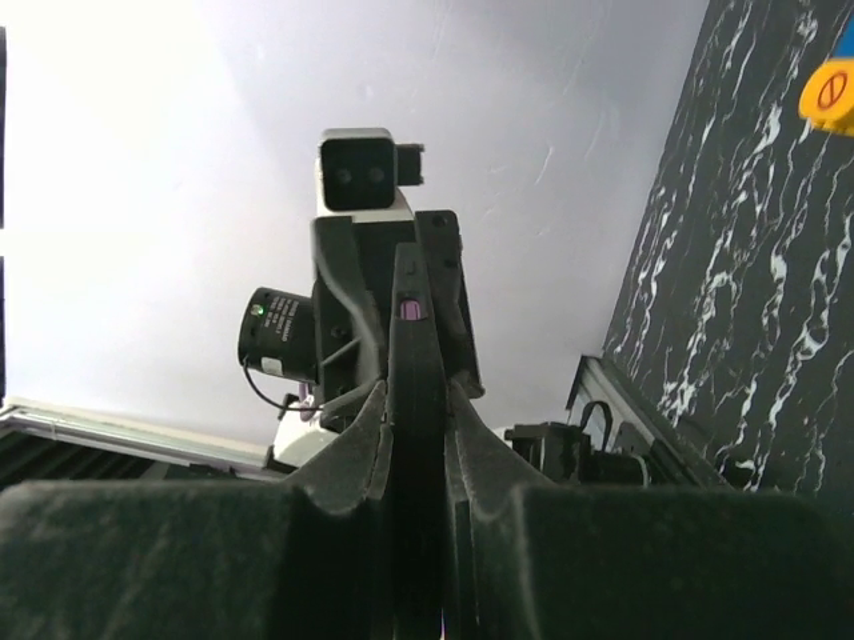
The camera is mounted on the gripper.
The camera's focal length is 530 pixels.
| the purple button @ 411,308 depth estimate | 140 millimetres. |
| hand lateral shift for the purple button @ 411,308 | Left by 3 millimetres. |
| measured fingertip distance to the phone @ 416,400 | 37 millimetres. |
